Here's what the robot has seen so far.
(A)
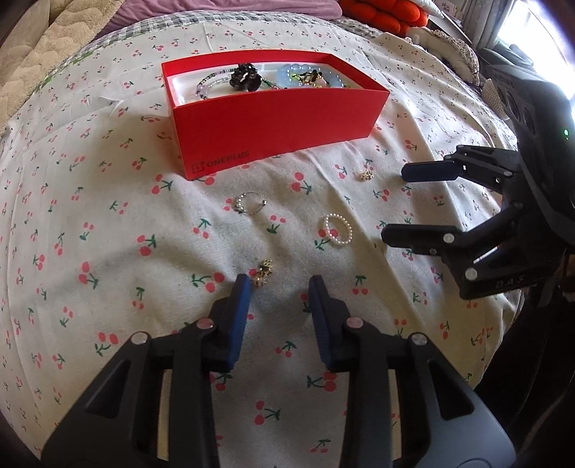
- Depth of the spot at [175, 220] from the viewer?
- 12.0cm
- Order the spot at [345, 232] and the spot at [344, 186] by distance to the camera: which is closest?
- The spot at [345, 232]
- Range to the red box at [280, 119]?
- 13.3cm
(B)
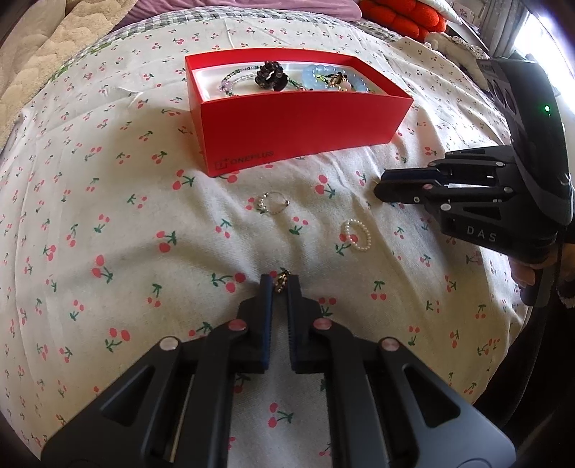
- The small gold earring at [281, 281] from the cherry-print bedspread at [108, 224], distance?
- 11.4cm
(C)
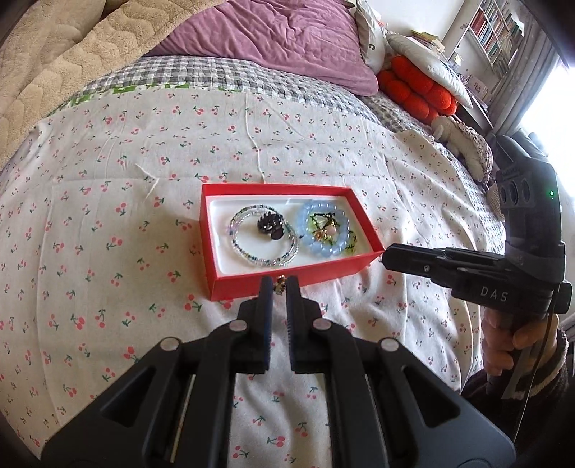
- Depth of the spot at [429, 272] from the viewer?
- 12.7cm
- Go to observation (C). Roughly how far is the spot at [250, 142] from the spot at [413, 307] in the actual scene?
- 33.8cm
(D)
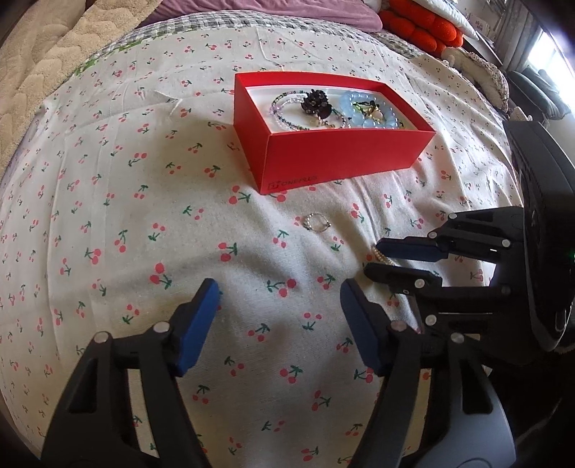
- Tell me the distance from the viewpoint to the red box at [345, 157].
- 15.8cm
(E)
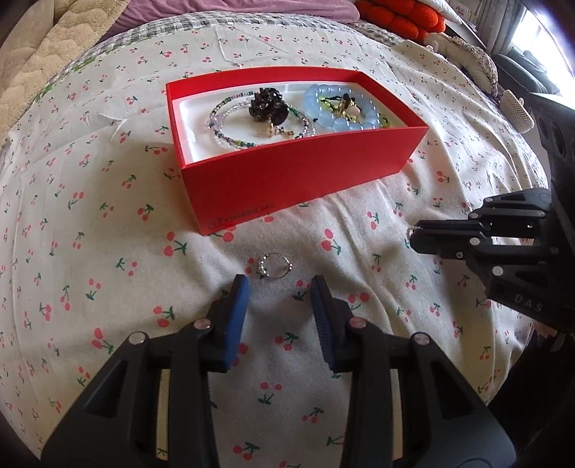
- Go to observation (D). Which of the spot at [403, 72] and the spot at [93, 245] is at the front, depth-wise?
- The spot at [93, 245]
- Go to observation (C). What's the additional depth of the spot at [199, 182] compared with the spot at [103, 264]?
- 9.2cm
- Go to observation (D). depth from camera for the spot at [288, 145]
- 12.7cm
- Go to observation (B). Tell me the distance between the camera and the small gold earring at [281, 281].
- 11.6cm
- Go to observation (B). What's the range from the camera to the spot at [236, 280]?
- 11.3cm
